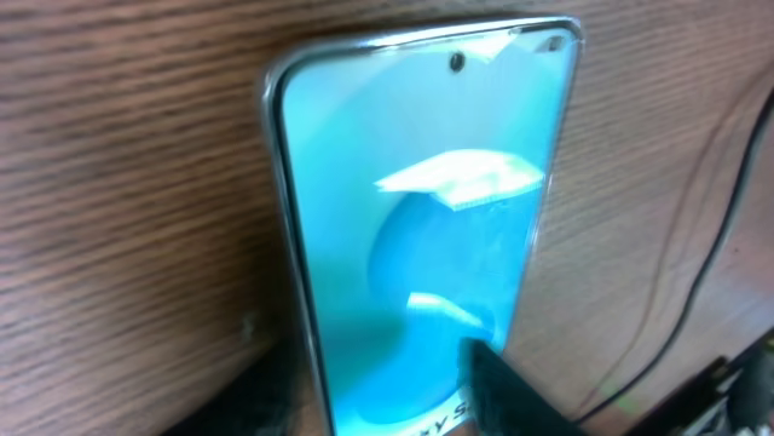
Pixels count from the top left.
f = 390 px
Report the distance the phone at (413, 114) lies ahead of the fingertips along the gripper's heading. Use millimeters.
Something like 6 mm.
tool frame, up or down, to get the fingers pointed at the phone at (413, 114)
Shift up.
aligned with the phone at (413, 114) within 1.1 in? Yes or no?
no
